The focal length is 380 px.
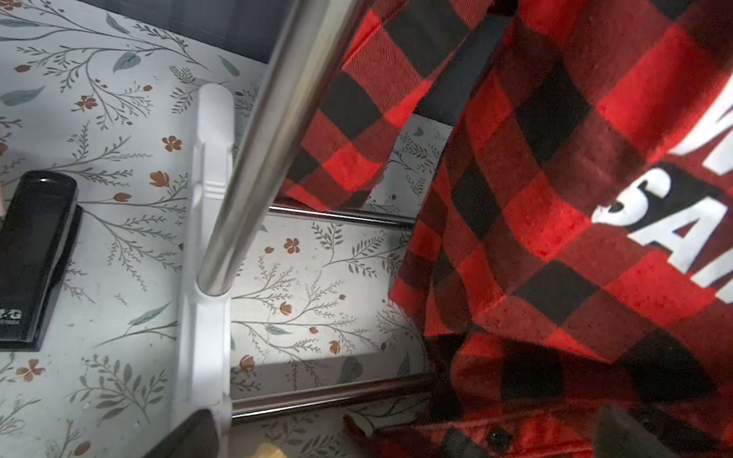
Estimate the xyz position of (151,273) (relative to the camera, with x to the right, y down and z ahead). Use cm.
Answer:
(-16.5, 3.2, 31.5)

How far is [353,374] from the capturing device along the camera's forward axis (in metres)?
0.35

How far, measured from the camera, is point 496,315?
9.43 inches

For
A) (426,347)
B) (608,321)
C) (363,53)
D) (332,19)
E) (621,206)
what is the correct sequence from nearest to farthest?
(332,19)
(621,206)
(608,321)
(363,53)
(426,347)

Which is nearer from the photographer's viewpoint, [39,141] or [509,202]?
[509,202]

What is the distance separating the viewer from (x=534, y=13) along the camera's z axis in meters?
0.19

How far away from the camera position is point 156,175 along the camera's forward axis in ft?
1.15

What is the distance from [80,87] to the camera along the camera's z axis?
352mm

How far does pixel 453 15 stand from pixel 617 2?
9.6 cm

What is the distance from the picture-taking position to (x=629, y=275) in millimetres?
196

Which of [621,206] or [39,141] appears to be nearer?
[621,206]

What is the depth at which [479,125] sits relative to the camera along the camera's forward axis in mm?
243

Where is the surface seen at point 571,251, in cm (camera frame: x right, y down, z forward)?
(11.4, 1.2, 20.2)

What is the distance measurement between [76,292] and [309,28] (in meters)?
0.27

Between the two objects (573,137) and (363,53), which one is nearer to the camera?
(573,137)

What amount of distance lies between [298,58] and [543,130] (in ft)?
0.46

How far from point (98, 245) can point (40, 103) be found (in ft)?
0.41

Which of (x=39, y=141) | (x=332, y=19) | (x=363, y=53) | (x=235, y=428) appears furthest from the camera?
(x=39, y=141)

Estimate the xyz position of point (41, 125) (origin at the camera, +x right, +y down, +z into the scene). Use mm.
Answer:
(-255, -78, 324)

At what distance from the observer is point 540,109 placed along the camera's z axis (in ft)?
0.66

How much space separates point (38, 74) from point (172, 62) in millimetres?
108

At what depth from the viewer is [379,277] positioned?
0.41 metres

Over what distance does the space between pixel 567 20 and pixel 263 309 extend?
0.971ft
